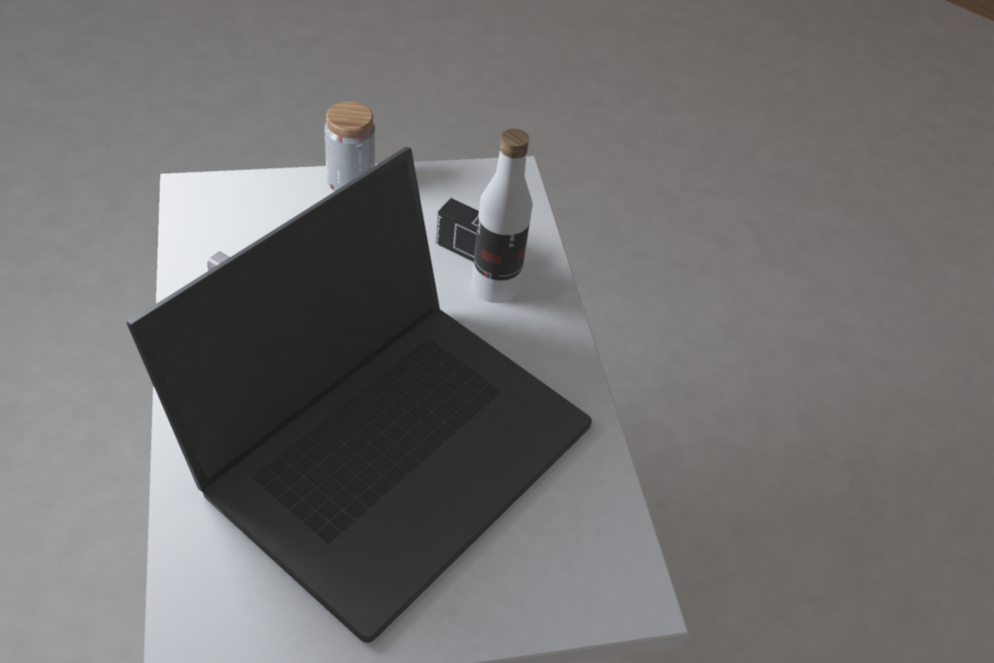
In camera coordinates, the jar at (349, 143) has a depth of 50.3 inches.
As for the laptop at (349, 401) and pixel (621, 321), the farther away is pixel (621, 321).
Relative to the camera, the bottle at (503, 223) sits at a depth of 45.3 inches.
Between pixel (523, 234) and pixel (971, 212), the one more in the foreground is pixel (523, 234).
